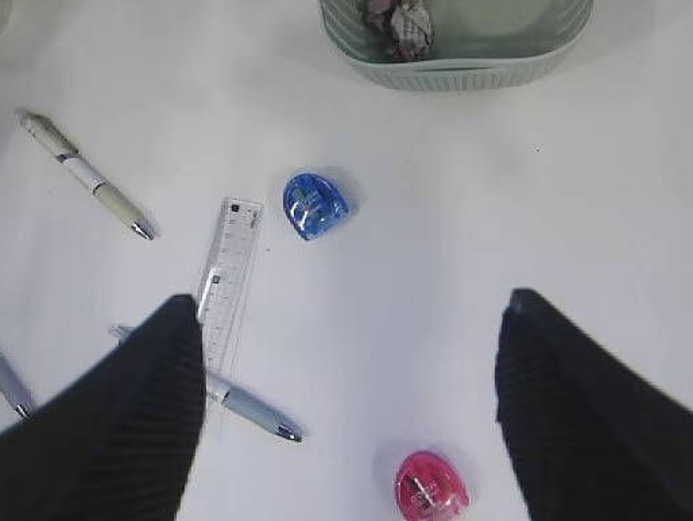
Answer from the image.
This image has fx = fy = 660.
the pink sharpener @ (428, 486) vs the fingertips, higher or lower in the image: lower
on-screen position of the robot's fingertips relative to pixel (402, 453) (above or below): above
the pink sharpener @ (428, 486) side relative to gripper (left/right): right
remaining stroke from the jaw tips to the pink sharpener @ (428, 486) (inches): 6.9
